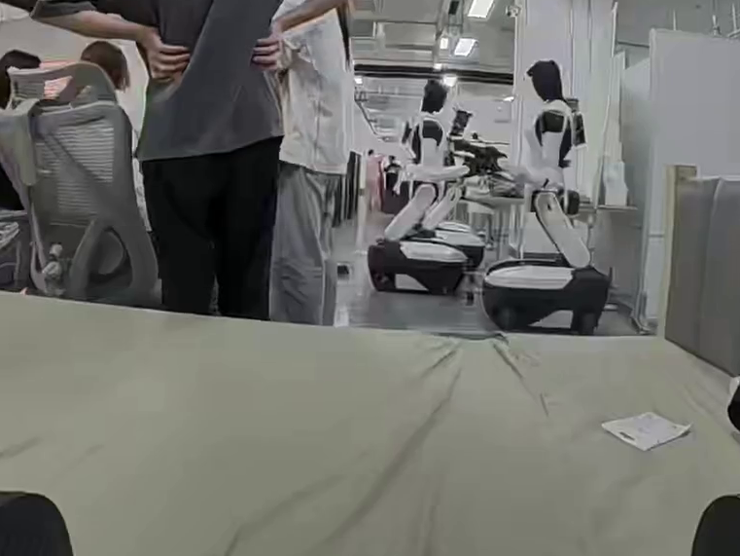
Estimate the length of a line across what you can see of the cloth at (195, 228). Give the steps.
Actual size: about 28.1 cm
Edges: (150, 228), (272, 228)
Size in pixels = 272 - 150 = 122 px
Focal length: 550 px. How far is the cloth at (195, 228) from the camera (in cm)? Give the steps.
Depth = focal length * actual size / size in pixels = 550 * 28.1 / 122 = 126.7 cm
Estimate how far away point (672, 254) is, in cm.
107.1
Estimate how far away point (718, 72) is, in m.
2.79
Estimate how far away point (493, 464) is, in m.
0.57
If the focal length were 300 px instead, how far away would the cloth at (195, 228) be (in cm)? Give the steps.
Depth = focal length * actual size / size in pixels = 300 * 28.1 / 122 = 69.1 cm
